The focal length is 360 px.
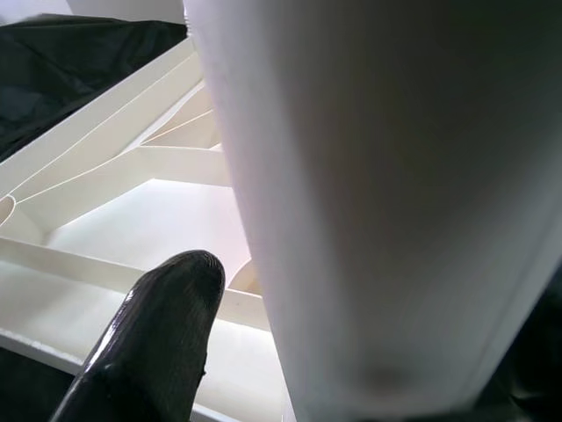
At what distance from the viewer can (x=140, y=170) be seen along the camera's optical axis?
11.21 inches

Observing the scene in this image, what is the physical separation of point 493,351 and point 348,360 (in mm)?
25

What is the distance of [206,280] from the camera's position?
81 mm

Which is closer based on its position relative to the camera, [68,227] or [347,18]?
[347,18]

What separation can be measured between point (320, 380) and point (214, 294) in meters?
0.031

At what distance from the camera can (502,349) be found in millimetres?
61

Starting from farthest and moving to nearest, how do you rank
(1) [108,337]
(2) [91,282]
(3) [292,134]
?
1. (2) [91,282]
2. (1) [108,337]
3. (3) [292,134]

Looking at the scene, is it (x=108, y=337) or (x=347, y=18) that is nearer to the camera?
(x=347, y=18)

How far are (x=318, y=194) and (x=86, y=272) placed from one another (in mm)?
203

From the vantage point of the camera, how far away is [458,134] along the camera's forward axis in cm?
4.4

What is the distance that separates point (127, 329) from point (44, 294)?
0.188m

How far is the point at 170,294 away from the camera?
0.071 metres

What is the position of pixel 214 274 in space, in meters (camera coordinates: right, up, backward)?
(-0.016, -0.016, -0.085)

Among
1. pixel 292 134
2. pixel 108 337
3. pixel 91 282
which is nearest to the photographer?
pixel 292 134

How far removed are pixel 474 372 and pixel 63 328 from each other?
0.200m

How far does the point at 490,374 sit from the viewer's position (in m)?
0.063

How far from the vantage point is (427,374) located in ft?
0.205

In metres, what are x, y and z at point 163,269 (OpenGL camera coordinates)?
(-0.026, -0.014, -0.078)

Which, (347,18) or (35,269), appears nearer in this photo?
(347,18)

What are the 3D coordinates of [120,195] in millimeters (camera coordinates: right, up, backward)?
(-129, 9, -285)

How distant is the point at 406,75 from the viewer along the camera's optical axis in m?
0.041

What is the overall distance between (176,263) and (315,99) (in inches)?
2.11

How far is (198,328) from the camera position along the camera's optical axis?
75mm
